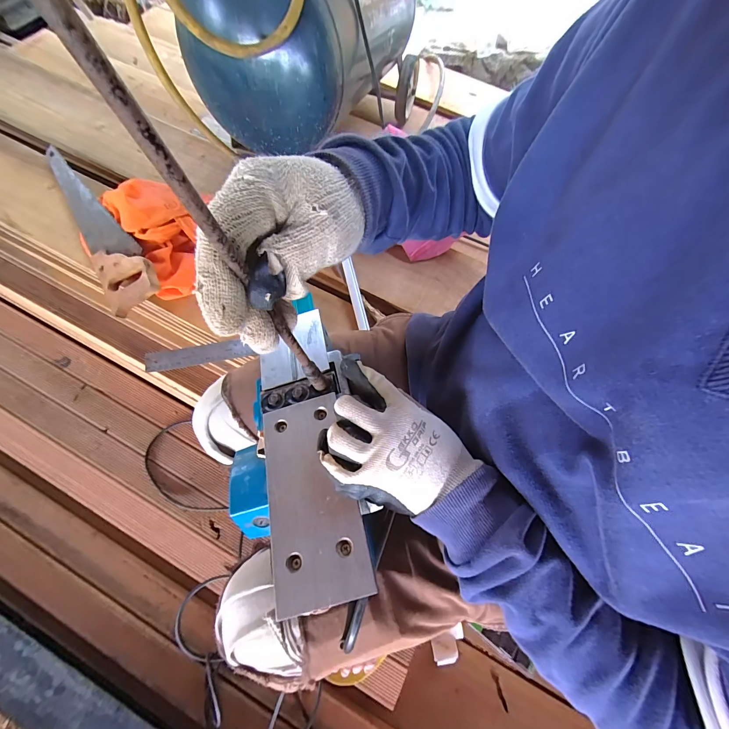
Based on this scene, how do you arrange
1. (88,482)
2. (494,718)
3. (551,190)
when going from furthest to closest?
(88,482) > (494,718) > (551,190)

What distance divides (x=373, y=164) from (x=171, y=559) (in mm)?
842

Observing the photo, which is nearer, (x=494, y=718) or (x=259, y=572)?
(x=259, y=572)

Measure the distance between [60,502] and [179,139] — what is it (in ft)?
2.923

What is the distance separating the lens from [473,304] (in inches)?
13.54

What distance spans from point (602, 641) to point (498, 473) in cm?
12.5

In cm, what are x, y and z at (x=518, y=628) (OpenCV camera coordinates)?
(11.6, 20.0, 25.1)

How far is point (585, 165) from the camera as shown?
0.668 ft

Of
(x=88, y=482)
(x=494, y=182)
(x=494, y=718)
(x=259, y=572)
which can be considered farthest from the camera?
(x=88, y=482)

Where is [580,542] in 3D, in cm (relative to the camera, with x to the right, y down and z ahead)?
(15.6, 12.9, 24.1)

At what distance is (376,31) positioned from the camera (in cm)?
72.1

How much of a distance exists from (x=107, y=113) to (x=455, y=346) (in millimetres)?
1000

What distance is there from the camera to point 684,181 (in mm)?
162

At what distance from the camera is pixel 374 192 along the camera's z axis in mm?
237

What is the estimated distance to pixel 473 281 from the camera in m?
0.675

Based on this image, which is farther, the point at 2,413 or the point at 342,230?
the point at 2,413

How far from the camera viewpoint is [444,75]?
3.217 feet

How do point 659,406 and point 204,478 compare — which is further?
point 204,478

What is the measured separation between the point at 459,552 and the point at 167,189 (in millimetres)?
790

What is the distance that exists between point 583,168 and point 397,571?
35.8 centimetres

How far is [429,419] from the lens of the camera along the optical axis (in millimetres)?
275

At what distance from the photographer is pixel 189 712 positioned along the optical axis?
0.614m

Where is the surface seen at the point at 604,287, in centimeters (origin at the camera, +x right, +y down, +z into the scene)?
(14.3, -4.6, 19.8)
